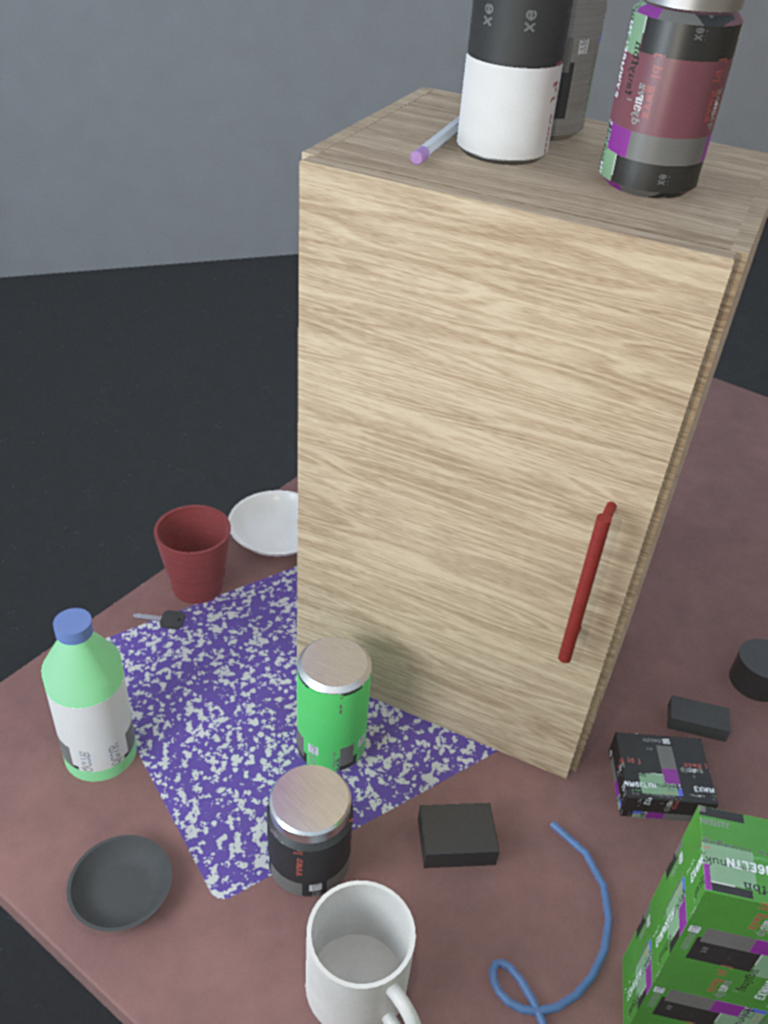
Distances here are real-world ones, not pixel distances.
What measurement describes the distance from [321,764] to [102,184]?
2712 mm

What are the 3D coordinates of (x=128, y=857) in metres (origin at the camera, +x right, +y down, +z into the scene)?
(-0.217, 0.294, 0.769)

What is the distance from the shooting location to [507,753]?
2.882 feet

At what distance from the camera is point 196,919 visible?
0.738 meters

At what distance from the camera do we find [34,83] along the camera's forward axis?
9.135ft

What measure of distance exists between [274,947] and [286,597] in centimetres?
39.6

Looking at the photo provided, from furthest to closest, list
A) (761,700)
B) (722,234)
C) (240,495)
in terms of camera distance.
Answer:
(240,495), (761,700), (722,234)

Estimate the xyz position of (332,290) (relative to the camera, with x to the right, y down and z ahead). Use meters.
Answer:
(-0.038, -0.163, 0.667)

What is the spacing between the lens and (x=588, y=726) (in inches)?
32.66

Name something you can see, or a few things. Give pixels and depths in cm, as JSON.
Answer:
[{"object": "box", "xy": [660, 776], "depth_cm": 83.8}]

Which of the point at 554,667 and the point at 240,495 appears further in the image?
the point at 240,495

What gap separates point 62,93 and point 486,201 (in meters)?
2.722

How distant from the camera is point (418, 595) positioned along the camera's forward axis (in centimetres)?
80.9

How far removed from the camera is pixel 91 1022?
1.309 m

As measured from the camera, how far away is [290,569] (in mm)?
1066

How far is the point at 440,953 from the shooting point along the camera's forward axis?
0.730 metres

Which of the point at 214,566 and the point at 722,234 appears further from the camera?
the point at 214,566

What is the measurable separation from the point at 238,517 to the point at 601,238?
0.655 m
